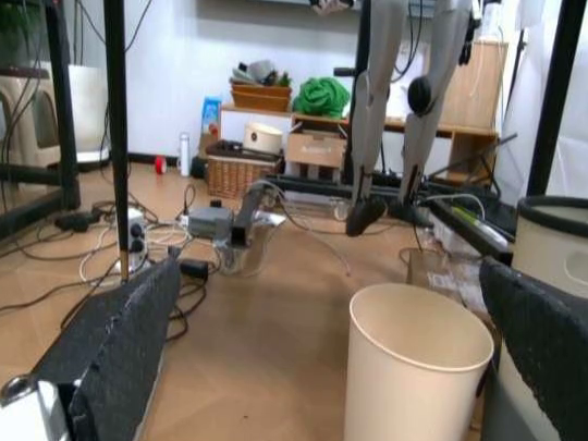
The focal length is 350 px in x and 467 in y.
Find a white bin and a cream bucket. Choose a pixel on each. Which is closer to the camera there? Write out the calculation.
White bin: at (574, 253), depth ≈ 37.4 cm
Cream bucket: at (411, 384), depth ≈ 49.2 cm
Depths: 37.4 < 49.2
Closer: white bin
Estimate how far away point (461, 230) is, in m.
1.53
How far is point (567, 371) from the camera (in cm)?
8.4
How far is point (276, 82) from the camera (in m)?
2.29
